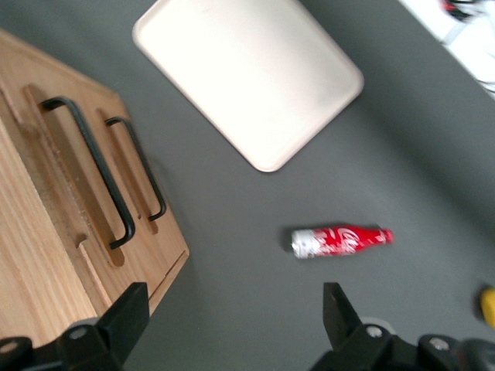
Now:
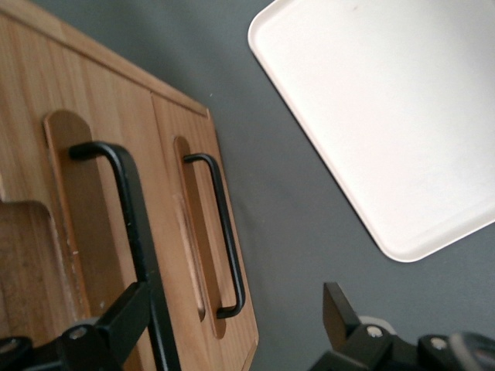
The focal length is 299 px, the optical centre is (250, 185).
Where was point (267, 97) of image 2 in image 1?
[158, 79]
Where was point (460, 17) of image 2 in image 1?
[269, 11]
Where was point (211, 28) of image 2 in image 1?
[105, 34]
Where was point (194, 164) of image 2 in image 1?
[114, 126]
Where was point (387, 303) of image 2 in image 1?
[267, 202]
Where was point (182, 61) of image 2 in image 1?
[87, 61]
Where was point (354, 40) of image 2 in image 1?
[209, 32]
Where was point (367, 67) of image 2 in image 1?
[221, 49]
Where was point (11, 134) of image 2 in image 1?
[16, 94]
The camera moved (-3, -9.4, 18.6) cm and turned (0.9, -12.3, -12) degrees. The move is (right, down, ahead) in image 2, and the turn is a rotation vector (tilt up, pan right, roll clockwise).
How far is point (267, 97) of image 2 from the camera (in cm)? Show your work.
Same point in image 1: (158, 79)
Lens distortion: small
Without the rotation = (158, 79) rotated by (-0.9, 12.3, 12) degrees = (247, 78)
Shift in x = 247 - 267 = -20 px
Pixels from centre = 247 - 250 = -3 px
Depth = (focal length · move right - pixels from centre · move ahead) / shift = (299 · (-3) - (-3) · 18.6) / (-20) = (-897 - (-55.8)) / (-20) = -841.2 / (-20) = 42.1 cm
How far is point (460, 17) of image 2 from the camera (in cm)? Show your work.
Same point in image 1: (269, 11)
Lens distortion: small
Without the rotation = (269, 11) rotated by (-0.9, 12.3, 12) degrees = (372, 23)
Shift in x = 372 - 460 = -88 px
Pixels from centre = 372 - 250 = 122 px
Depth = (focal length · move right - pixels from centre · move ahead) / shift = (299 · (-3) - 122 · 18.6) / (-88) = (-897 - 2269.2) / (-88) = -3166.2 / (-88) = 36.0 cm
